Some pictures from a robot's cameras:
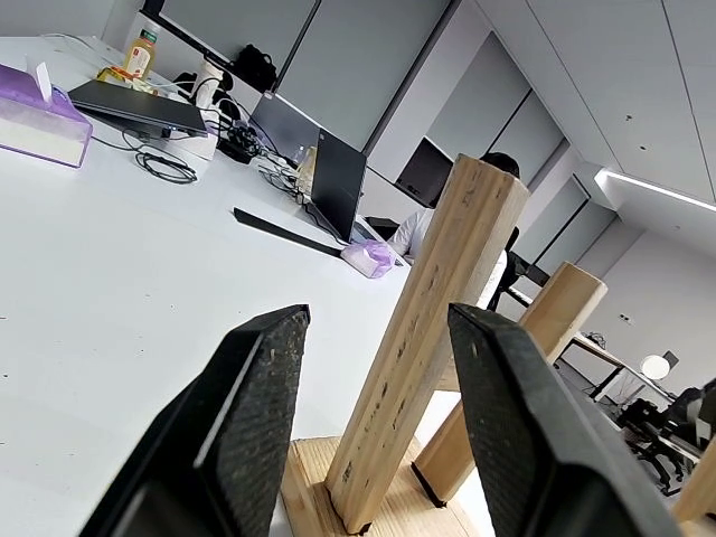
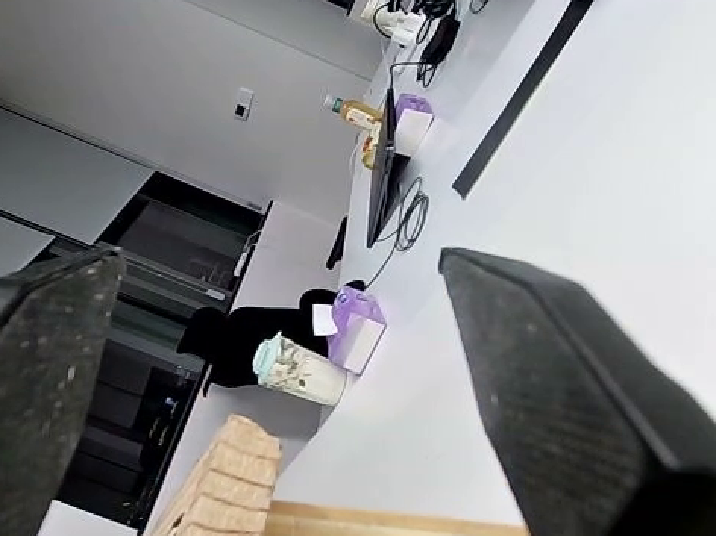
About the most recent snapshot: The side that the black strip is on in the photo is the right.
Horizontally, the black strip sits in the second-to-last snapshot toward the left.
